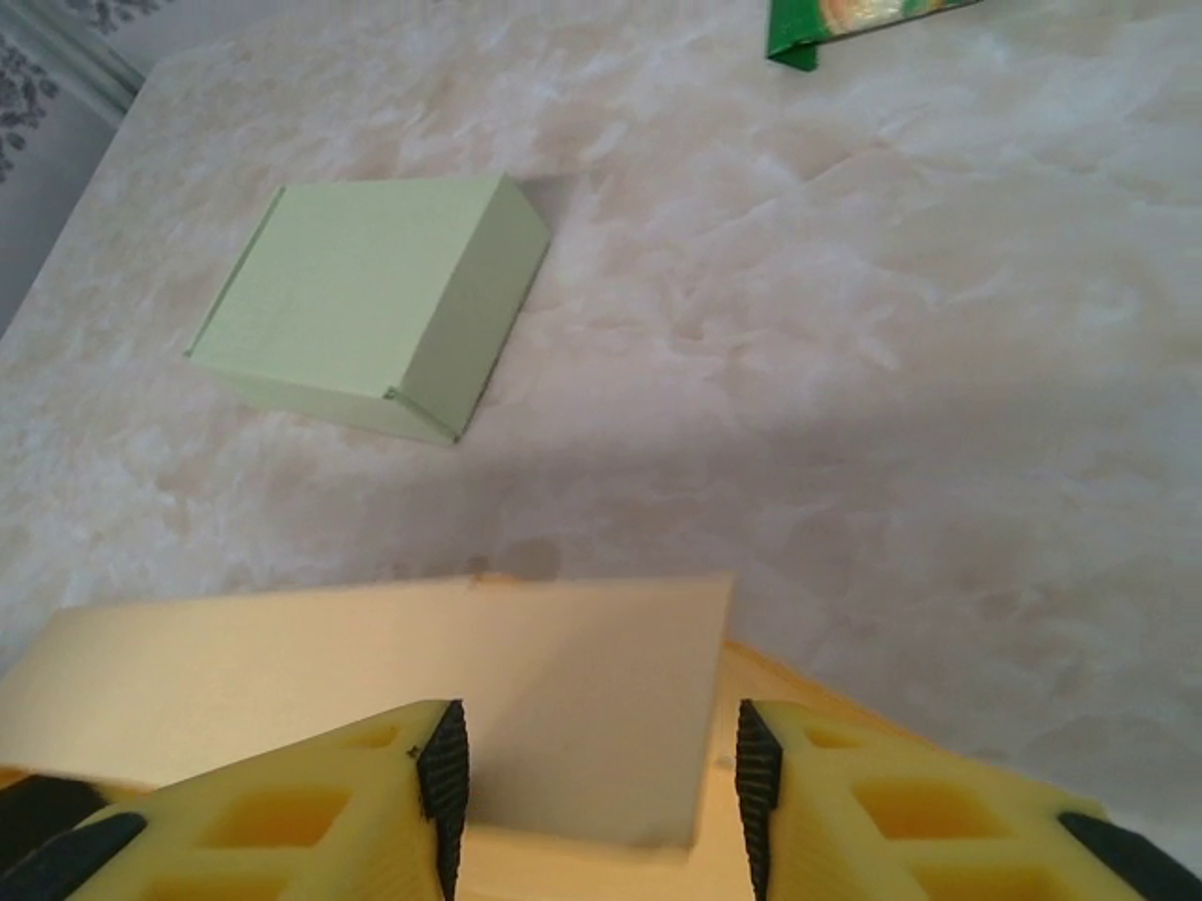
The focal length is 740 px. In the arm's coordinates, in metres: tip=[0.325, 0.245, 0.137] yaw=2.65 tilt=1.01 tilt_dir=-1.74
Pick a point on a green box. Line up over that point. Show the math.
Green box: pixel (369, 301)
Where the gripper would land: (613, 739)
Offset right in the picture ≈ -0.146 m
Offset up in the picture ≈ 0.184 m
Picture right, in the arm's axes = (cos(yaw), sin(yaw)) = (cos(2.65), sin(2.65)) = (-0.882, 0.472)
Picture up, in the arm's axes = (-sin(yaw), cos(yaw)) = (-0.472, -0.882)
Move = offset right · picture right + offset up · picture up = -0.146 · (-0.882, 0.472) + 0.184 · (-0.472, -0.882) = (0.042, -0.231) m
Goal = tip + move = (0.325, 0.245) + (0.042, -0.231) = (0.367, 0.014) m
Length of the move = √(0.042² + (-0.231)²) = 0.235 m
Lined up before moving (within 0.02 m)? 0.235 ≥ 0.02, so no
